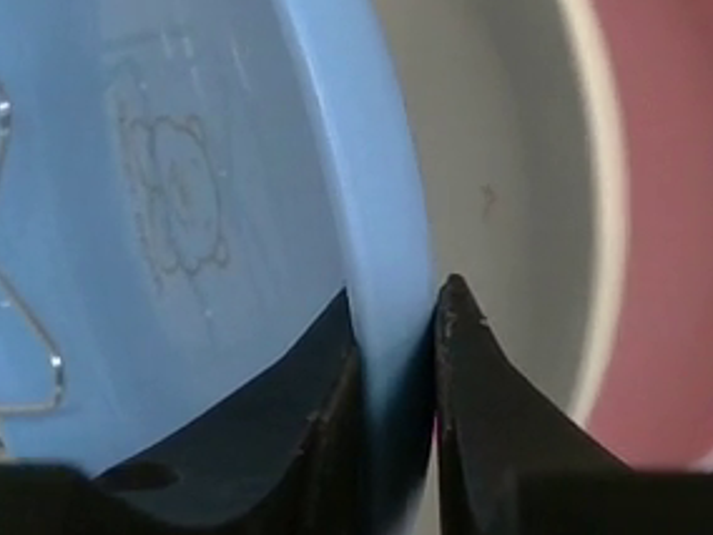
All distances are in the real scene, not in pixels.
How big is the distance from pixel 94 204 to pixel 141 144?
1.10 inches

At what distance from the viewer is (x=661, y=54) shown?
23.6cm

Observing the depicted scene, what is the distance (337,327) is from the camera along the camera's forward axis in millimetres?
120

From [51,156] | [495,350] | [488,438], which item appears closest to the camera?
[488,438]

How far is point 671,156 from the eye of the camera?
0.242 meters

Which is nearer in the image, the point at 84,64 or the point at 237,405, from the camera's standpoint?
the point at 237,405

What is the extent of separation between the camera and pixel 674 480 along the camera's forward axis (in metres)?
0.034

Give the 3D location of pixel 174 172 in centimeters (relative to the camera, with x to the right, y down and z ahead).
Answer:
(-3.5, -1.9, 19.4)

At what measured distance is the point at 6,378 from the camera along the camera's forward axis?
25.3cm

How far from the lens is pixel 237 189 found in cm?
17.9

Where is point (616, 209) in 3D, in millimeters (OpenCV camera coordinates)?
(45, -10, 166)

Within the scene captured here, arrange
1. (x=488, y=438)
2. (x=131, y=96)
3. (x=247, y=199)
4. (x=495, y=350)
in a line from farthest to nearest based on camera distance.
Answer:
(x=131, y=96), (x=247, y=199), (x=495, y=350), (x=488, y=438)

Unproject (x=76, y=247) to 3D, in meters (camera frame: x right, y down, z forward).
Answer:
(-0.063, -0.005, 0.231)

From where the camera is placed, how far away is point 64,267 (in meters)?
0.236

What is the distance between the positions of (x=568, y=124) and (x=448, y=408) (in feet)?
0.295

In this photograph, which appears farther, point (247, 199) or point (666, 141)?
point (666, 141)

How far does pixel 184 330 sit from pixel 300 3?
104mm

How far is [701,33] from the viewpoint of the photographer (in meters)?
0.220

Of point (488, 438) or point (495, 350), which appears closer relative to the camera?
point (488, 438)

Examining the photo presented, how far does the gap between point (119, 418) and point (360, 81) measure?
13.4 centimetres

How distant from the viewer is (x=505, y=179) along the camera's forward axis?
0.670ft

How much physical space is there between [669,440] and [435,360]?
0.138 metres
